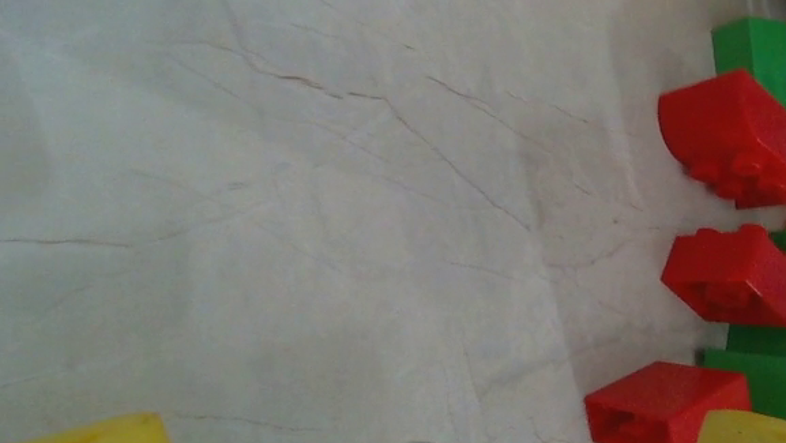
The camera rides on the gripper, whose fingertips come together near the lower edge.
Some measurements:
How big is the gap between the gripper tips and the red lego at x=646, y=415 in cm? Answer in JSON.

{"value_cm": 8.6}

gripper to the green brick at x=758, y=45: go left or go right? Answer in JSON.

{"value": "right"}

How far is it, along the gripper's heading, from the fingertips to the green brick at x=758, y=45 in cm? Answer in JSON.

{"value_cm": 15.2}

